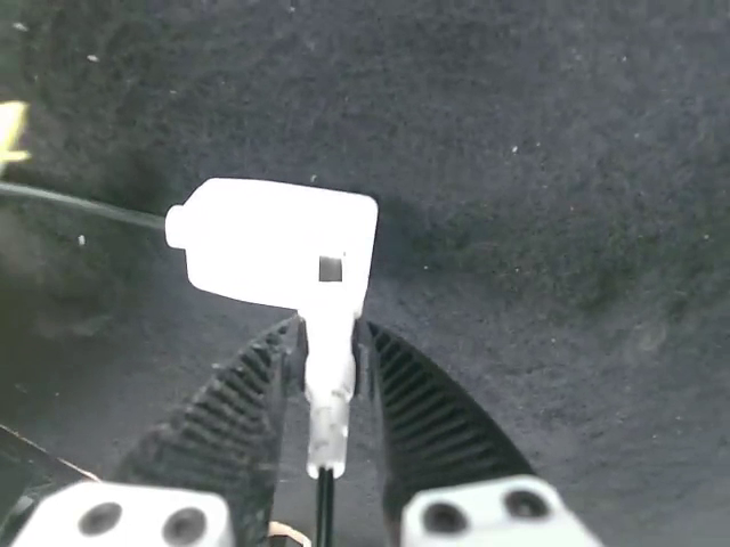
Quick one: depth of the white socket block located at (273, 245), in millimeters? Roughly is fine. 138 millimetres
Check which of the white plug located at (327, 394) and point (105, 344) is farther from the camera. point (105, 344)
From the camera, how far is point (265, 113), in millimeters? Roughly is fine. 130 millimetres
